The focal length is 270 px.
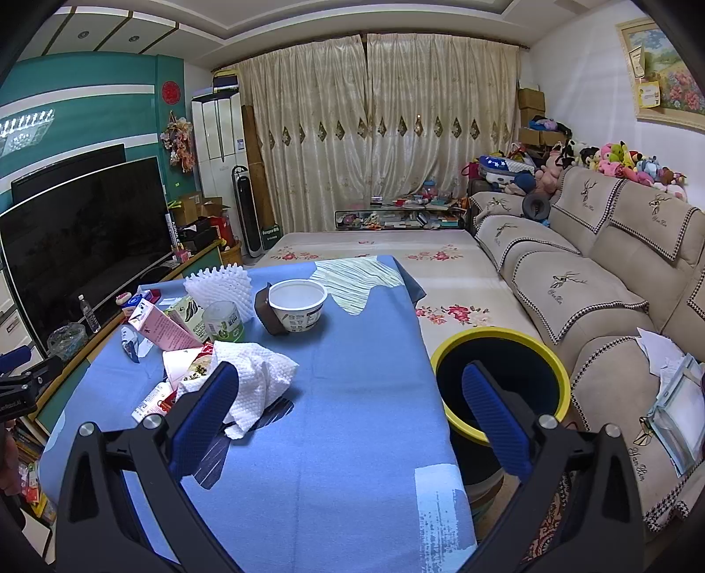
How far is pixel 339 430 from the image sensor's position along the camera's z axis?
0.835 ft

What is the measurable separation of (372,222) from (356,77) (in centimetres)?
155.7

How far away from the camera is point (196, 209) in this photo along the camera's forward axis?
1979 millimetres

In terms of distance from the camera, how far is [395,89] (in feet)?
7.011

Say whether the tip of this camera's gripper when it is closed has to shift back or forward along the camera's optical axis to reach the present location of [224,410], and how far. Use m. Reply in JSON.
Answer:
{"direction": "back", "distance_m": 0.039}

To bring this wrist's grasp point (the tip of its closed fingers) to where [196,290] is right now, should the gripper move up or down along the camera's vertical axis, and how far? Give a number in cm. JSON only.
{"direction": "up", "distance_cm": 3.5}

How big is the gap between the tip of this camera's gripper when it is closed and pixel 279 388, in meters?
0.178

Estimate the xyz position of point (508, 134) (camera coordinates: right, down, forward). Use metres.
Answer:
(1.636, -1.598, 2.100)

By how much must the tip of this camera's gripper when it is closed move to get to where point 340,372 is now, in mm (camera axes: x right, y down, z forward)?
(-13, 68, 199)

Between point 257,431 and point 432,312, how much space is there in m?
1.156

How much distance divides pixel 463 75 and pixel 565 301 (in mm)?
2469

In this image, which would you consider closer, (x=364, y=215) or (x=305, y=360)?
(x=305, y=360)

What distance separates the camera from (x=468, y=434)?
0.270 metres

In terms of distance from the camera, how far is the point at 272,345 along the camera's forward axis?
37.9 cm

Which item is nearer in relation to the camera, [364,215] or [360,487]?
[360,487]

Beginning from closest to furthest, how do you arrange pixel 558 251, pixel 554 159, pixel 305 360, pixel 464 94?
pixel 305 360 < pixel 558 251 < pixel 554 159 < pixel 464 94

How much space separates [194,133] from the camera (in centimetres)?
197.0

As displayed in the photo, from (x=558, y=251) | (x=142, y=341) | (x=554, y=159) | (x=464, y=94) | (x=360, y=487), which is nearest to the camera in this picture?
(x=360, y=487)

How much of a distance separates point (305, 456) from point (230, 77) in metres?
3.001

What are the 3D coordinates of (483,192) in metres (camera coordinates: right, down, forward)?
(1.084, -0.779, 1.902)

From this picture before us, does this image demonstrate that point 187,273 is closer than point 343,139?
Yes

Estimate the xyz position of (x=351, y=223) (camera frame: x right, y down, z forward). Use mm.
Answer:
(17, -647, 2626)

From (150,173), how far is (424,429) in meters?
2.314

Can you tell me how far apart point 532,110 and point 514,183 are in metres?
1.018

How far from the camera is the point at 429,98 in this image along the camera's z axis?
212.8cm

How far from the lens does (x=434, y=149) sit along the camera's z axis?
95.14 inches

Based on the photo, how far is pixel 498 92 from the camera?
6.232 ft
